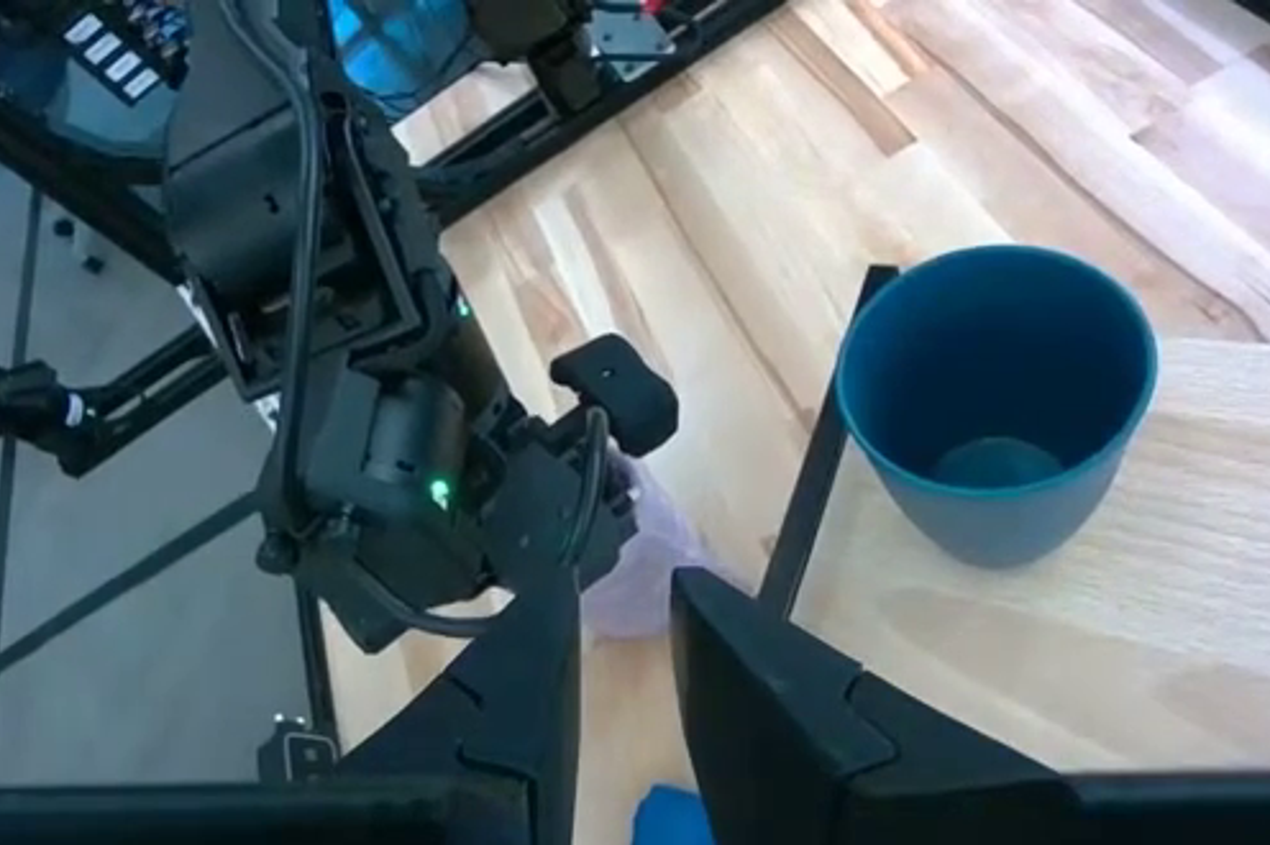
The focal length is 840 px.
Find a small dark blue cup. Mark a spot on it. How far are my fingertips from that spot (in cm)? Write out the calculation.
Where the fingertips would meet: at (645, 603), depth ≈ 10.9 cm
Small dark blue cup: at (997, 349), depth ≈ 27.0 cm
Ahead = object depth − fingertip depth = 27.0 − 10.9 = 16.1 cm
Right of the fingertips ≈ 13.0 cm
Down from the fingertips ≈ -5.5 cm
Straight-line distance = √(ahead² + right² + down²) = √(16.1² + 13.0² + (-5.5)²) = 21.4 cm
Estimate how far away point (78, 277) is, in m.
2.74
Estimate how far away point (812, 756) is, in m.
0.07
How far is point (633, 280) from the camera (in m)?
0.63
